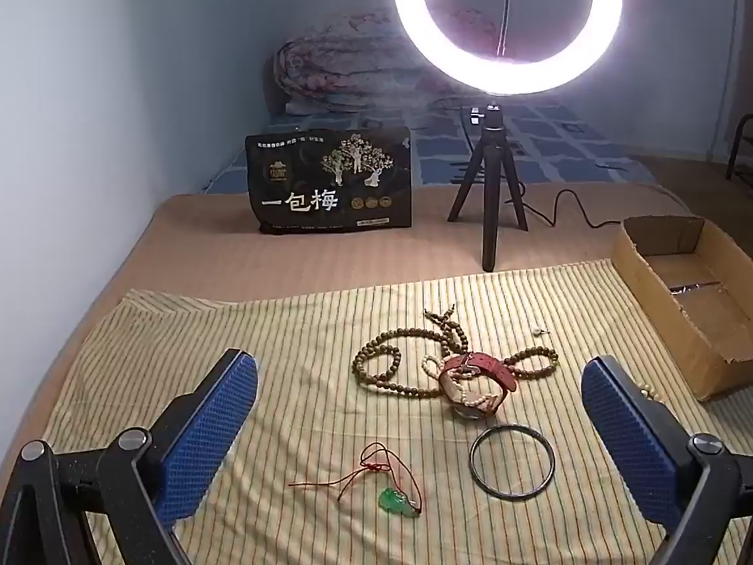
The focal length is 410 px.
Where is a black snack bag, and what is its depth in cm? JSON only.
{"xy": [328, 180], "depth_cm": 56.0}
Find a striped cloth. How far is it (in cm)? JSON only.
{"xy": [308, 562], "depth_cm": 21.3}
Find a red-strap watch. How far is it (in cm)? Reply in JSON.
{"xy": [486, 366], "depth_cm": 30.7}
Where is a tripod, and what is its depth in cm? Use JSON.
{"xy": [492, 156], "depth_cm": 49.4}
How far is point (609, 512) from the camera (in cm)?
23.6
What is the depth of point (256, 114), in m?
1.10
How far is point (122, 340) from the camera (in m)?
0.38
